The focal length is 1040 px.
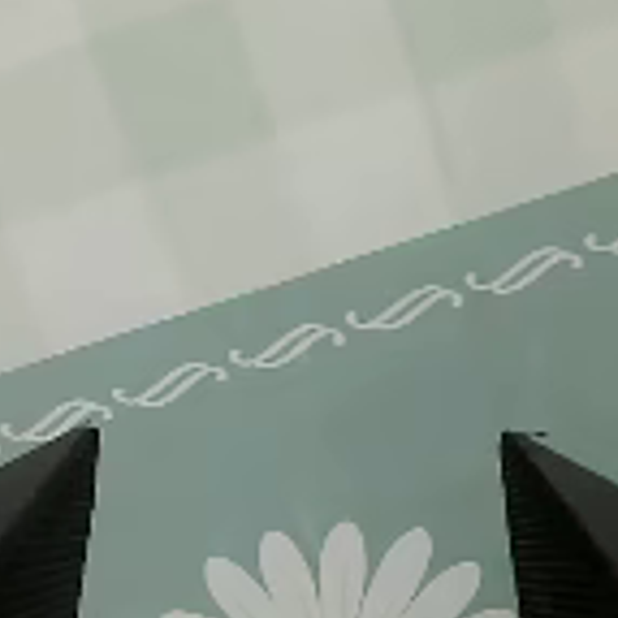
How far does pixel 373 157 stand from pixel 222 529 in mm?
117

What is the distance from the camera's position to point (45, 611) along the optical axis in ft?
0.333

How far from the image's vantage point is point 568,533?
9.7cm

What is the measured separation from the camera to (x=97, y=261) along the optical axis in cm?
28.3

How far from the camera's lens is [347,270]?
0.936 feet

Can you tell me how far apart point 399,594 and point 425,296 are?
0.304 feet

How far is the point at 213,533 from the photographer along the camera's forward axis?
0.305 m

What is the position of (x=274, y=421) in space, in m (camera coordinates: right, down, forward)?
(-0.010, 0.032, 0.297)

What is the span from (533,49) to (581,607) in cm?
20.3

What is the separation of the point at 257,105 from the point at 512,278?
84 mm

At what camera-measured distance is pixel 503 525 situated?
1.005ft

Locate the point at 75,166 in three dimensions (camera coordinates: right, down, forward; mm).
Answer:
(-62, -38, 276)

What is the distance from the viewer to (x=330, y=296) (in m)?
0.287

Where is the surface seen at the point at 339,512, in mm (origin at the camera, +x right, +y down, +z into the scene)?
(9, 60, 304)

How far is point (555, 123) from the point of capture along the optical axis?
0.904ft

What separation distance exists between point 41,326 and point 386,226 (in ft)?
0.325

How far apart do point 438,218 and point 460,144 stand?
2.1 cm

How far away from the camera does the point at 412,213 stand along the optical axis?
0.281 m
